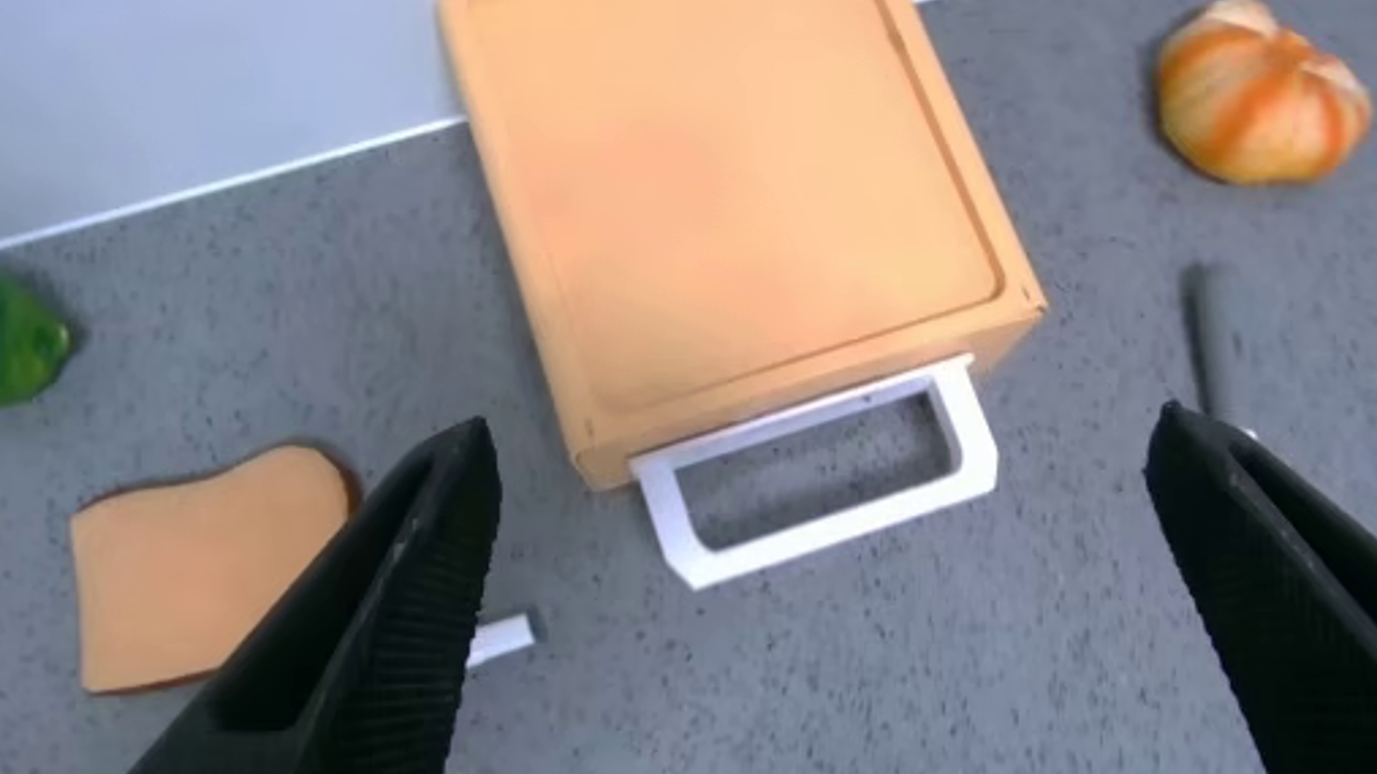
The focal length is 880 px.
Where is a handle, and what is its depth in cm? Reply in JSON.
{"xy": [702, 563], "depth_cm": 35.1}
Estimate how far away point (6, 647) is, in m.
0.370
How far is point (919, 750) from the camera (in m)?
0.381
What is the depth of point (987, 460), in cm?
36.6
